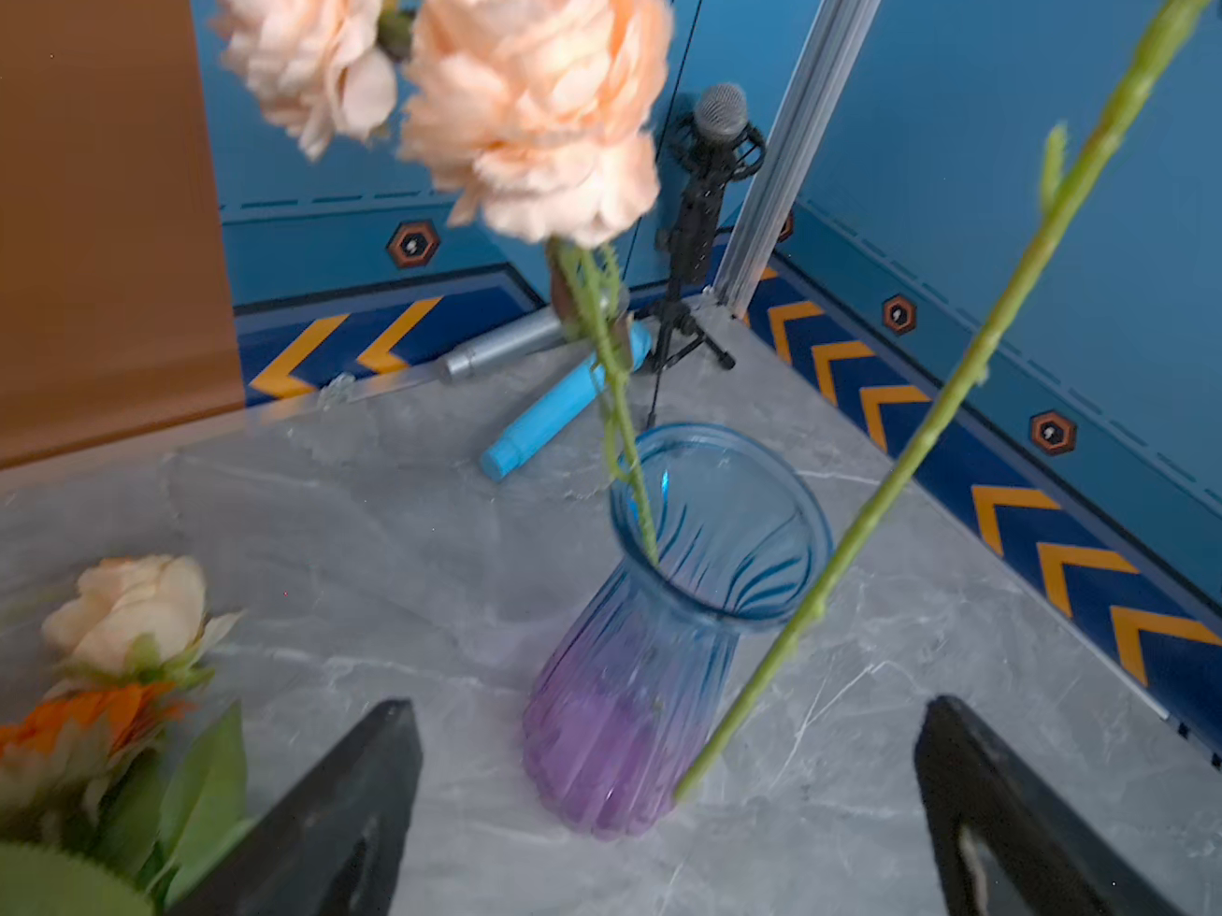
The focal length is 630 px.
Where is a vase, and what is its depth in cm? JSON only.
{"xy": [628, 686], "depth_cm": 30.3}
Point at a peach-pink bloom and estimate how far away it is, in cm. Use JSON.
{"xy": [540, 32], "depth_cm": 13.7}
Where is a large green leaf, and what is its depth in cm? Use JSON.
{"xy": [204, 795], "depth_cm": 28.6}
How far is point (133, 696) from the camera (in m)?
0.292
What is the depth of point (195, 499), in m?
0.431
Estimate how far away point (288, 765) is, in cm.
34.2
